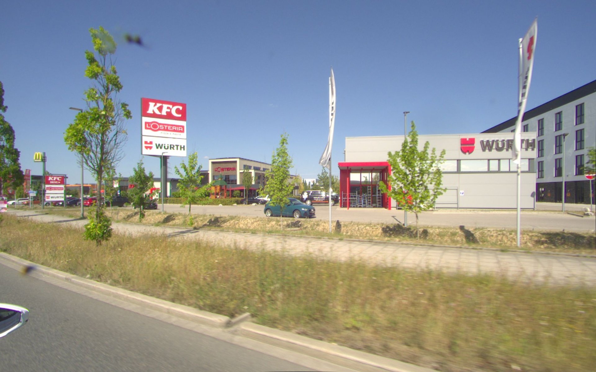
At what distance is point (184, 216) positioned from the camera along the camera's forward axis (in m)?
27.1

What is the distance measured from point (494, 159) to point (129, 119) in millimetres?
29186

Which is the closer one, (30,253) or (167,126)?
(30,253)

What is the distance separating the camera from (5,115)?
1551 centimetres

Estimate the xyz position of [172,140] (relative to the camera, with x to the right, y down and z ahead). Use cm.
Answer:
(-2512, -970, 6065)

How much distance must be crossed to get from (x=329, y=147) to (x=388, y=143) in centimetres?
1781

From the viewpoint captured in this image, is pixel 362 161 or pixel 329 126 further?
pixel 362 161

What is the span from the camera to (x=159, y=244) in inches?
329

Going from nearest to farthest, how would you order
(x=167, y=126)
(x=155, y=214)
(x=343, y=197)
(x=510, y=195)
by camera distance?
1. (x=510, y=195)
2. (x=155, y=214)
3. (x=343, y=197)
4. (x=167, y=126)

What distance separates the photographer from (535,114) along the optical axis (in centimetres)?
4891

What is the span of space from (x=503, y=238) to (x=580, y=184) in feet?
126

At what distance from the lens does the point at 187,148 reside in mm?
62186

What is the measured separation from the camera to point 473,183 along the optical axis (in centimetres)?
2744

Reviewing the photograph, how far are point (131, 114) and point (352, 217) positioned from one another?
53.9 ft

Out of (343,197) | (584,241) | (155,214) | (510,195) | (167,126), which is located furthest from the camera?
(167,126)

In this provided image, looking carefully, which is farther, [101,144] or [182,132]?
[182,132]

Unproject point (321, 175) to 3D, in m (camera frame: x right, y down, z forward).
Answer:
(3.43, -2.39, 46.10)

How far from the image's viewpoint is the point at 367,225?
17.3 m

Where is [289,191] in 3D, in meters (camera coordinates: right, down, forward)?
(-0.50, 0.00, 16.19)

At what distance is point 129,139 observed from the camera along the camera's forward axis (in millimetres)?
8575

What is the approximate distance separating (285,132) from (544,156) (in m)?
48.9

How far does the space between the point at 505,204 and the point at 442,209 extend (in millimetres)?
5205

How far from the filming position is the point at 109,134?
840cm
